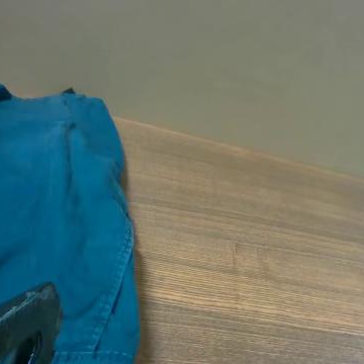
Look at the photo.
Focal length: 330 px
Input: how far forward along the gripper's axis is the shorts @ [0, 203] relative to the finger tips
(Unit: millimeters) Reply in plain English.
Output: The shorts @ [0, 203] lies ahead of the gripper tips, along the gripper axis, by 164 mm.
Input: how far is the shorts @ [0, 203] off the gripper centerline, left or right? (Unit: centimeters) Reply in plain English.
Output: Laterally, the shorts @ [0, 203] lies away from the gripper tips by 18.4 cm to the left.
